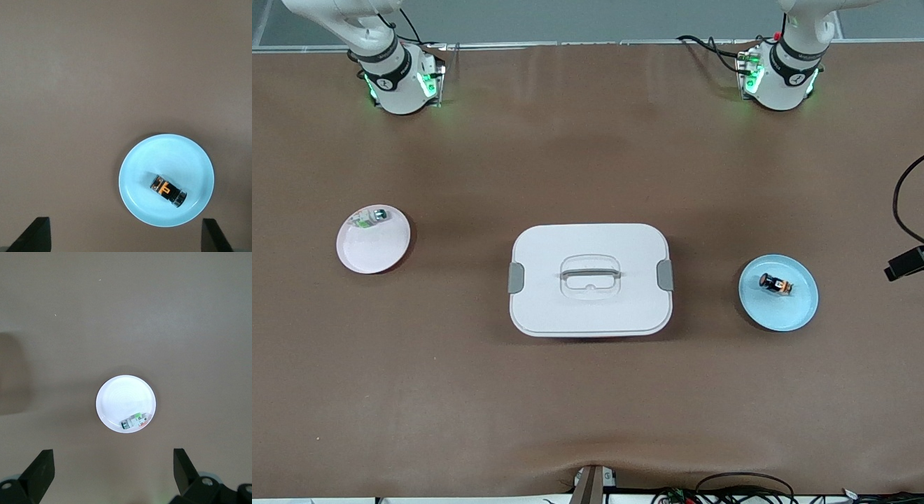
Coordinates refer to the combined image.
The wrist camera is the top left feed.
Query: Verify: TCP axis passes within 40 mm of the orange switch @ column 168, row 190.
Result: no
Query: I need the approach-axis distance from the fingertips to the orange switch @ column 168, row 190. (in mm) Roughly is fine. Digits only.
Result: 312
